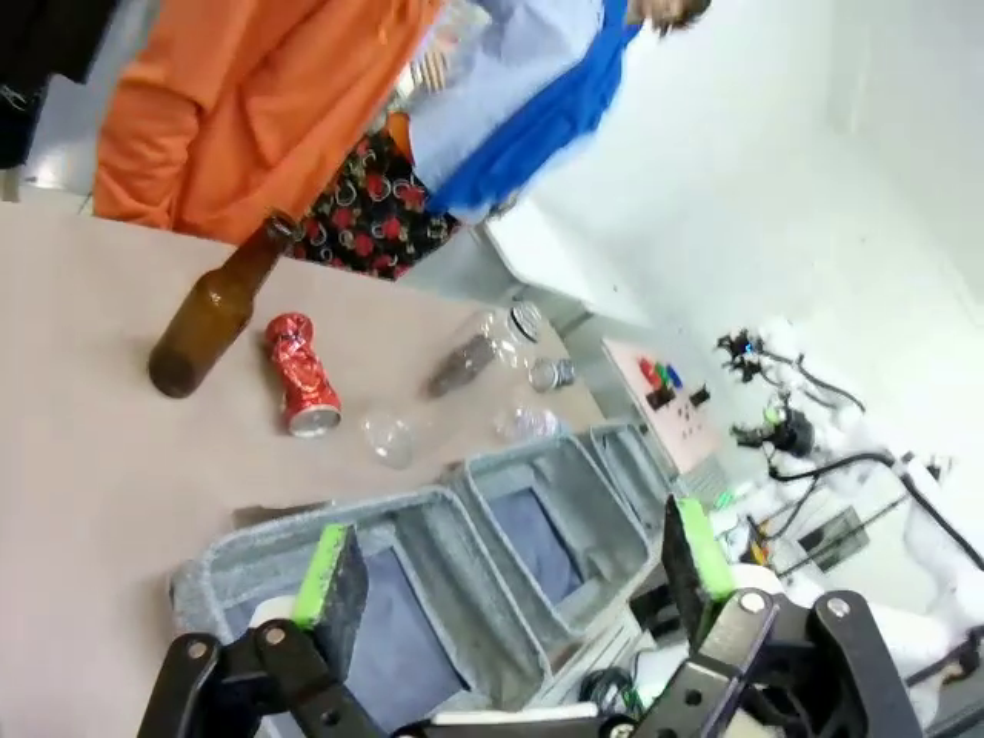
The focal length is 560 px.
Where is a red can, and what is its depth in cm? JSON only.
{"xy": [299, 372], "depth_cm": 51.8}
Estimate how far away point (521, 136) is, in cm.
114.3
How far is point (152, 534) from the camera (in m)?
0.349
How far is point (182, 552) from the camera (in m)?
0.362
